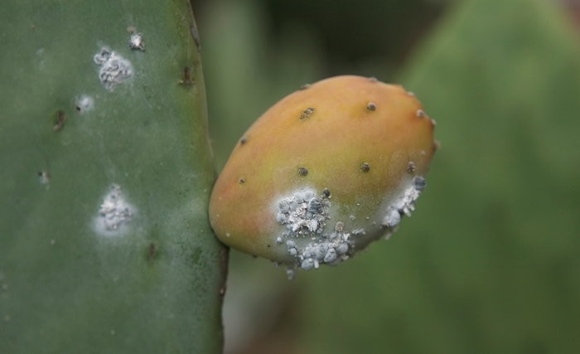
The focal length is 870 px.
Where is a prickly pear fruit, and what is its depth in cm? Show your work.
Position in the image: (324, 172)
Opposite edges: (218, 237), (423, 111)
Apparent size = √((423 − 218)² + (237 − 111)²) = 241 px
Actual size ≈ 6.8 cm
Distance from the camera = focal length × actual size / apparent size = 870 × 6.8 / 241 = 24.5 cm
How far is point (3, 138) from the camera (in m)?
0.27
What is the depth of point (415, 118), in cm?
25.2
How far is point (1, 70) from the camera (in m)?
0.26
